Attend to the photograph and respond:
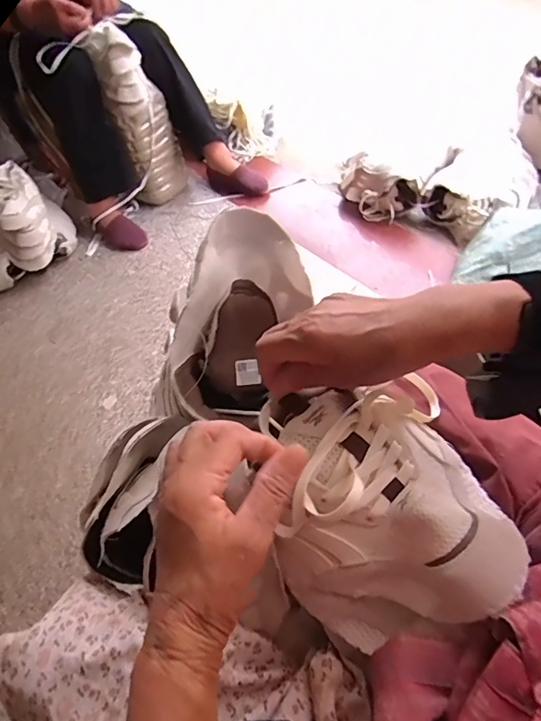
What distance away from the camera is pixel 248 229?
42.0 cm

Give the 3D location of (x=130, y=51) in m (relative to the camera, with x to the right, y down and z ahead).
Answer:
(-0.336, -0.741, 1.079)

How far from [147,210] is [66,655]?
4.221 feet

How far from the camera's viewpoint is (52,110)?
1184 millimetres

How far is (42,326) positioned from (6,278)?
0.19m

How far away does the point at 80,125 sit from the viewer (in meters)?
1.19

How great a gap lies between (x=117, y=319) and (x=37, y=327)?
0.716ft

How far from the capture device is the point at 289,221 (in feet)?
4.39

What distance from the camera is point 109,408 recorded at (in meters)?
0.99

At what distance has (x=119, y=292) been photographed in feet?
3.94

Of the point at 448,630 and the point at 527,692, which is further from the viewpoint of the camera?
the point at 448,630

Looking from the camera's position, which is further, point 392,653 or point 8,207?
point 8,207

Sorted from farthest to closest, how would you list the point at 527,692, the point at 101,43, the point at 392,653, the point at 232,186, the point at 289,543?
the point at 232,186, the point at 101,43, the point at 289,543, the point at 392,653, the point at 527,692

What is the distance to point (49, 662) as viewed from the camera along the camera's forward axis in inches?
13.13

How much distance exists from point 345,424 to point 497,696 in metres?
0.17

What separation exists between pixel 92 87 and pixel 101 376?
0.74 meters

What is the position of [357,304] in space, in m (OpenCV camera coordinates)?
(0.061, -0.039, 0.313)

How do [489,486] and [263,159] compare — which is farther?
[263,159]

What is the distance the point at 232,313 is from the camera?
441 mm

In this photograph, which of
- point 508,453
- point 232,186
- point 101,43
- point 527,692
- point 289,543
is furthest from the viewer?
point 232,186

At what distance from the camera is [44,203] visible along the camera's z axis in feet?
4.03

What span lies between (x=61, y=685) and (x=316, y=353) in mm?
299

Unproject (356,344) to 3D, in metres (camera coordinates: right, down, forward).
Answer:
(0.055, -0.010, 0.291)
